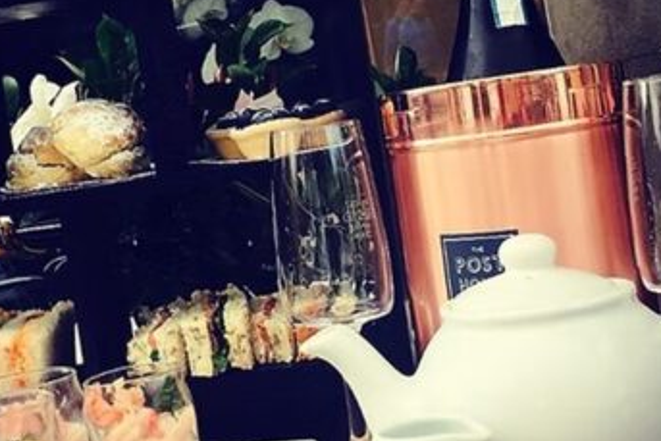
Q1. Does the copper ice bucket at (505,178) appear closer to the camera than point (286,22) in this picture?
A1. Yep

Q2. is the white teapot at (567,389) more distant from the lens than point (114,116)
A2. Nope

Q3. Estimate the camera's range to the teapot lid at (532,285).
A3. 35.0 in

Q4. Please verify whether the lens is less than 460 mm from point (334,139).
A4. Nope

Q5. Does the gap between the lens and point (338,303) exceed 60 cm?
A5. Yep

